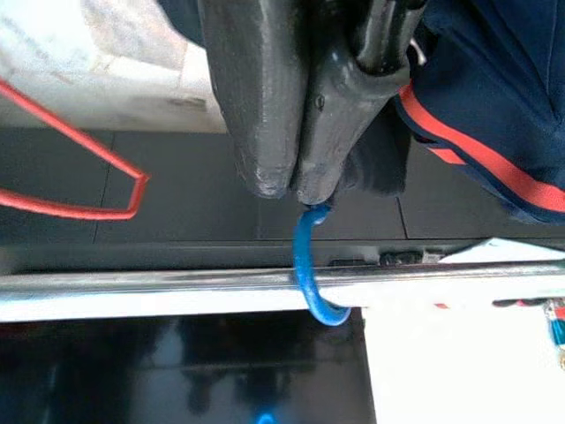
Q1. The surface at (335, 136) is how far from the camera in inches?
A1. Around 2.5 in.

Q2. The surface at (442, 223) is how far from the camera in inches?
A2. Around 36.2 in.

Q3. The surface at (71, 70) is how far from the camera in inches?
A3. Around 37.6 in.

